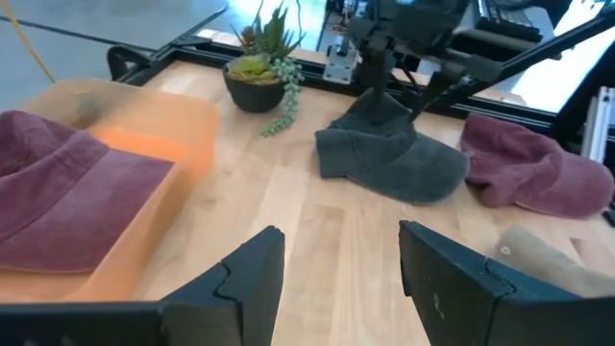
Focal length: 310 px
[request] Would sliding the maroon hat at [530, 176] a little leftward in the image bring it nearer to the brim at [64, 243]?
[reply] yes
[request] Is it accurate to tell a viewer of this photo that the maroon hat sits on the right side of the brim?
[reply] yes
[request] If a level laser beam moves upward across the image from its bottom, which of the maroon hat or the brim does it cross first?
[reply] the brim
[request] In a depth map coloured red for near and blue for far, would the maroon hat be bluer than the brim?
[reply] yes
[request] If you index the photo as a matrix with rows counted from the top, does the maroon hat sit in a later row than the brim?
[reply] no
